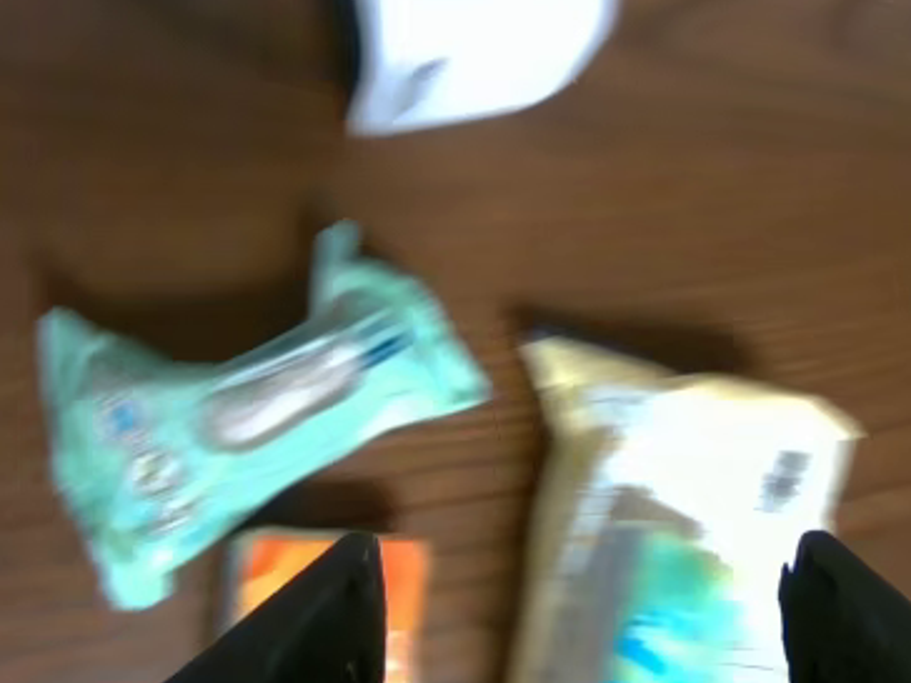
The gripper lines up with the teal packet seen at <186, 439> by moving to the left.
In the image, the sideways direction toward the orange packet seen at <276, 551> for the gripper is left.
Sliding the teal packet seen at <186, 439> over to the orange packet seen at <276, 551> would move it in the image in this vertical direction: down.
